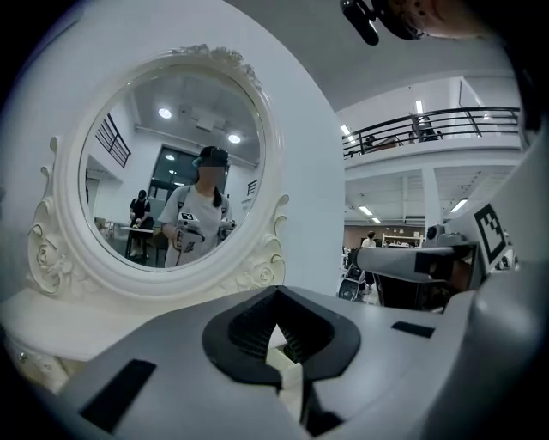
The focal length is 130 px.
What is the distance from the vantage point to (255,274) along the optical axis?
304mm

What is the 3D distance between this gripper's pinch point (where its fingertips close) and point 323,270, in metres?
0.587

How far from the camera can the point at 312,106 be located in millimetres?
567

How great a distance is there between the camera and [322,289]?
2.017 feet

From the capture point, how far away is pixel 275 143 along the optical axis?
0.343 meters

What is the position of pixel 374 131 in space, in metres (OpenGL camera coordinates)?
(2.553, 2.286, -2.408)

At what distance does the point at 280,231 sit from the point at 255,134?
313 millimetres

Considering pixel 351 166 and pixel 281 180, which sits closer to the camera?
pixel 281 180

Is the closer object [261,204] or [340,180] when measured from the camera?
[261,204]

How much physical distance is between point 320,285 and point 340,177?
0.678 metres

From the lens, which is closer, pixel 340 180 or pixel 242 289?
pixel 242 289

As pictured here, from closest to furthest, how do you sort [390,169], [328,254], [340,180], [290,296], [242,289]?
[290,296], [242,289], [328,254], [340,180], [390,169]

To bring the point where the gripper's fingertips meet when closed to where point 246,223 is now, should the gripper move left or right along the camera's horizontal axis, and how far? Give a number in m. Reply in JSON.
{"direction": "left", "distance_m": 0.075}

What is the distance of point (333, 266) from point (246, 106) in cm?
85.1

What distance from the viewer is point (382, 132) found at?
2.236 m

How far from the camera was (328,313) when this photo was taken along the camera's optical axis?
0.061 metres

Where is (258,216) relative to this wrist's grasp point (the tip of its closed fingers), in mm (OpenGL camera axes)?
(-46, 64, -203)

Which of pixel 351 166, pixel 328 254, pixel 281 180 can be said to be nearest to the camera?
pixel 281 180

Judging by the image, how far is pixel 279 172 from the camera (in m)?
0.355

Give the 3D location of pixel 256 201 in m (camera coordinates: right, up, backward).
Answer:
(-0.046, 0.052, -0.333)

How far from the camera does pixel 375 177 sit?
2296mm

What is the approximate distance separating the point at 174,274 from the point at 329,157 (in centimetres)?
82.7

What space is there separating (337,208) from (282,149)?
51.7cm

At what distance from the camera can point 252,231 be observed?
299 millimetres

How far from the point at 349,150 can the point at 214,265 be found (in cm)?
391.6

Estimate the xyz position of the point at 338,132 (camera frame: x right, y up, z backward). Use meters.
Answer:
(0.496, 0.688, -0.826)

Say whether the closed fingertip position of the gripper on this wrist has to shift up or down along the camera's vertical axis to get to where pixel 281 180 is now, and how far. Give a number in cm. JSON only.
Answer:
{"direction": "up", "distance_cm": 17.0}
